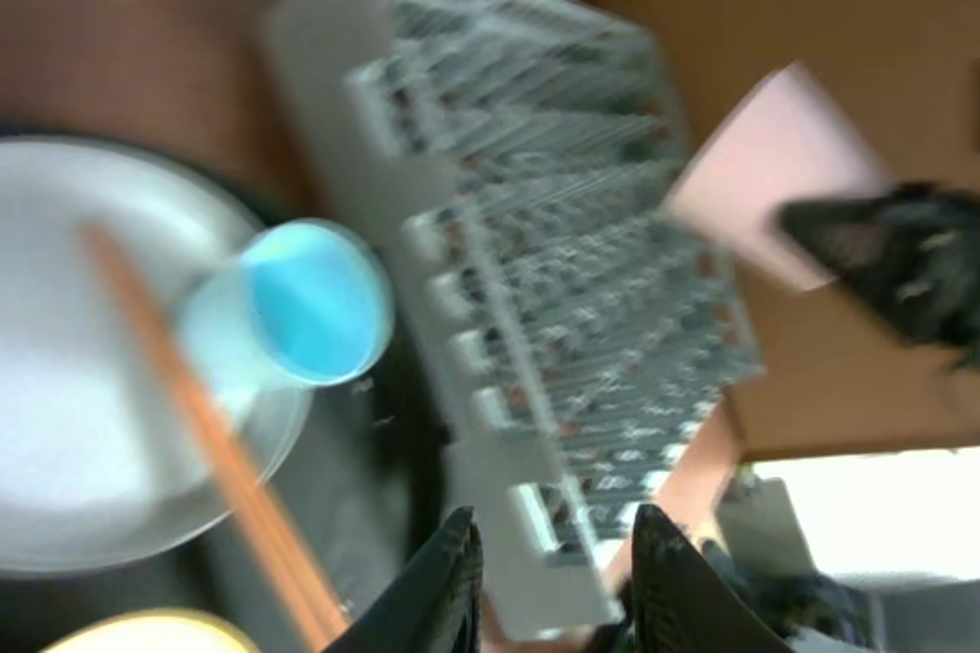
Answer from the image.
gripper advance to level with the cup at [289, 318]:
20.9cm
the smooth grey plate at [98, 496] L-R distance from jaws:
left by 20.5cm
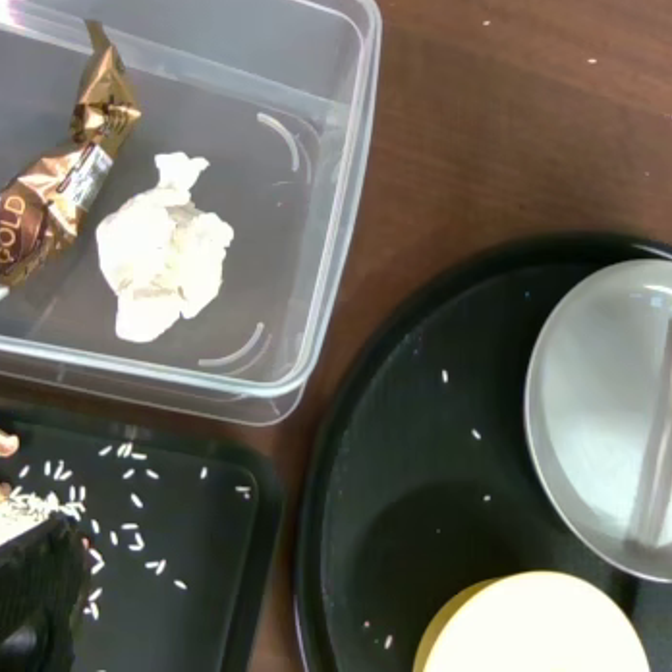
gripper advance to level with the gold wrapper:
21.8cm
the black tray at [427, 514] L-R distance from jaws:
right by 1.7cm
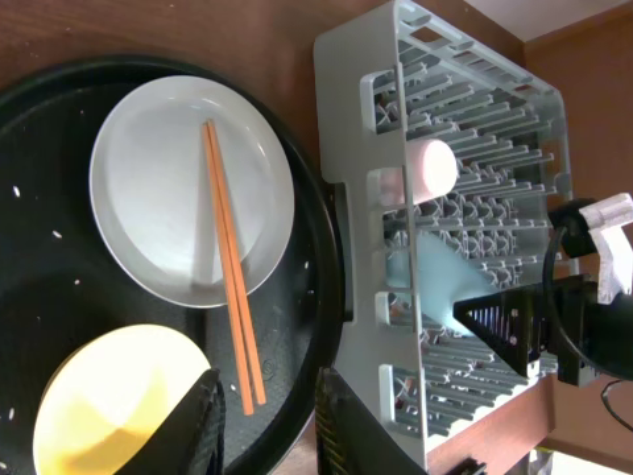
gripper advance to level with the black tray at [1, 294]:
15.6cm
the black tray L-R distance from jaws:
left by 17.3cm
